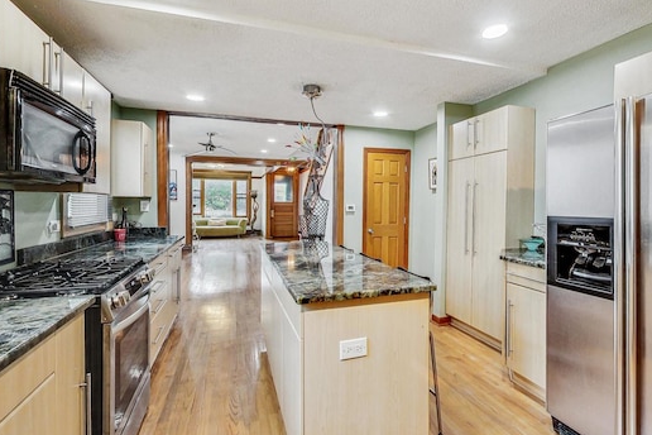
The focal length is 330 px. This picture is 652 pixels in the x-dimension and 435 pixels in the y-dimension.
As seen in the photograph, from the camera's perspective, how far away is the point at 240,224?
38.1ft

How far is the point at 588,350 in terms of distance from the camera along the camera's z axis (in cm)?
165

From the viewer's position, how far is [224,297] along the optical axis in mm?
4613

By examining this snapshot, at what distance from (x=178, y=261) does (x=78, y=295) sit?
220 centimetres

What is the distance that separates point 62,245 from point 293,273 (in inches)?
74.0

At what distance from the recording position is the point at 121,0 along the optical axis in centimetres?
189

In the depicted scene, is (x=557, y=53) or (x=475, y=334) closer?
(x=557, y=53)

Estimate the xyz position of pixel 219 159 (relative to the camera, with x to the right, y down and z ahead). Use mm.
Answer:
(-2743, -1480, 8701)

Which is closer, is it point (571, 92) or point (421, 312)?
point (421, 312)

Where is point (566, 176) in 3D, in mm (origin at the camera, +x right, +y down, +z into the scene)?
(1308, -221, 1754)

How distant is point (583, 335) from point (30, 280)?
2.81 meters

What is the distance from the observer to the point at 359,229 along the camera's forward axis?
181 inches

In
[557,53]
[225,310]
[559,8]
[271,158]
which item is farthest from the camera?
[271,158]

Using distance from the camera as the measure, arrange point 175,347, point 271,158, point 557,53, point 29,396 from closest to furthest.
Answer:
point 29,396 → point 557,53 → point 175,347 → point 271,158

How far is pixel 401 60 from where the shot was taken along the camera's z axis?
2.55 meters

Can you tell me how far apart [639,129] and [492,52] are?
1361 millimetres

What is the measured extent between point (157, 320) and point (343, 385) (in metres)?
1.74

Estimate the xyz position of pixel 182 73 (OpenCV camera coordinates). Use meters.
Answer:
(-1.21, -1.21, 2.87)

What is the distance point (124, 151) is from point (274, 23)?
214 centimetres

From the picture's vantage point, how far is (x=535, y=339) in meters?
2.18

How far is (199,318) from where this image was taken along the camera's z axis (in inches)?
150

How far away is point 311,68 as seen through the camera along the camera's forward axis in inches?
108

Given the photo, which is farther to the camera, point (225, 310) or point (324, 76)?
point (225, 310)
